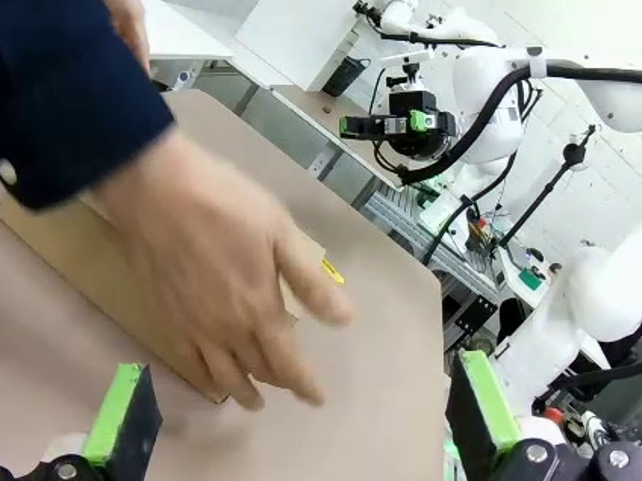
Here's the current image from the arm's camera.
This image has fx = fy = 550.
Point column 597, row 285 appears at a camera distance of 732 mm.
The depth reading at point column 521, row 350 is 841 mm.
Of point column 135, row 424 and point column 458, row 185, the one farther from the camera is point column 458, row 185.
